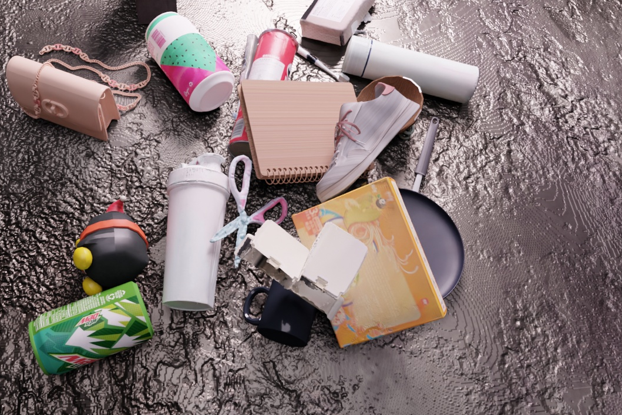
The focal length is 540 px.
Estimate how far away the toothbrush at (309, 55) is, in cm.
97.9
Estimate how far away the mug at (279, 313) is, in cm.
75.9
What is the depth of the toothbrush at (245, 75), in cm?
94.4
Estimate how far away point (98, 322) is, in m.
0.673
